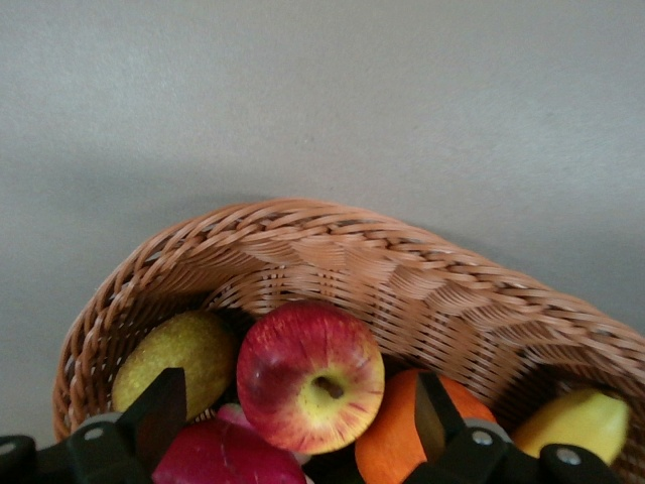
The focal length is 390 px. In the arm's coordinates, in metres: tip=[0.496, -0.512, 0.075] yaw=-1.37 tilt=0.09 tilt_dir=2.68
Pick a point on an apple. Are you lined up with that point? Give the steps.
Apple: pixel (309, 360)
Where the gripper would land: (301, 390)
Error right in the image ~ 0.004 m
Error up in the image ~ 0.013 m
Image right, in the arm's axes = (cos(yaw), sin(yaw)) = (cos(-1.37), sin(-1.37)) = (0.199, -0.980)
Image up, in the arm's axes = (-sin(yaw), cos(yaw)) = (0.980, 0.199)
Move = error right * image right + error up * image up = 0.004 * (0.199, -0.980) + 0.013 * (0.980, 0.199) = (0.014, -0.001) m
Goal = tip + move = (0.496, -0.512) + (0.014, -0.001) = (0.510, -0.513) m
Length of the move = sqrt(0.014**2 + (-0.001)**2) = 0.014 m
Lined up (within 0.02 m)? 0.014 < 0.02, so yes
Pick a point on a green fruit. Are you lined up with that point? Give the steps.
Green fruit: pixel (196, 342)
Where the gripper would land: (301, 390)
Error right in the image ~ -0.051 m
Error up in the image ~ 0.014 m
Image right, in the arm's axes = (cos(yaw), sin(yaw)) = (cos(-1.37), sin(-1.37)) = (0.199, -0.980)
Image up, in the arm's axes = (-sin(yaw), cos(yaw)) = (0.980, 0.199)
Move = error right * image right + error up * image up = -0.051 * (0.199, -0.980) + 0.014 * (0.980, 0.199) = (0.004, 0.053) m
Goal = tip + move = (0.496, -0.512) + (0.004, 0.053) = (0.500, -0.459) m
Length of the move = sqrt(0.004**2 + 0.053**2) = 0.053 m
Lined up (within 0.02 m)? 0.053 >= 0.02, so no
